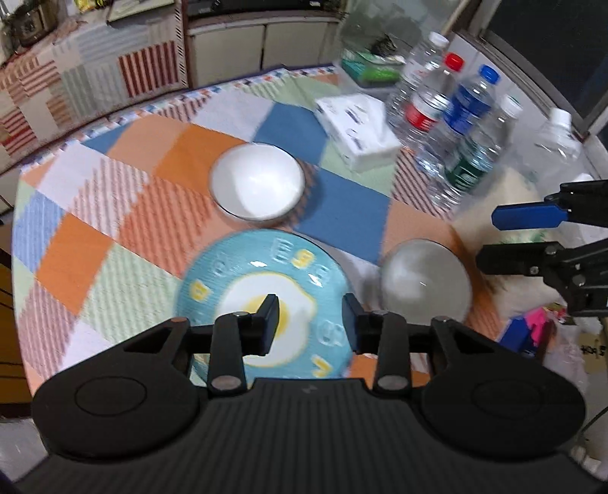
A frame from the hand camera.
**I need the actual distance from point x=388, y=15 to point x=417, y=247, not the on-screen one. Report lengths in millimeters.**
923 mm.

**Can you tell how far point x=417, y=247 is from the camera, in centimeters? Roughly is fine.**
32 cm.

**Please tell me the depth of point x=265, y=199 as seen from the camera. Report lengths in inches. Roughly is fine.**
15 in.

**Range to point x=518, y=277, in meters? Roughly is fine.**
0.30 m.

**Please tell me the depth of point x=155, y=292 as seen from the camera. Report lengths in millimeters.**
322 mm.

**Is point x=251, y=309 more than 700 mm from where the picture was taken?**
No.

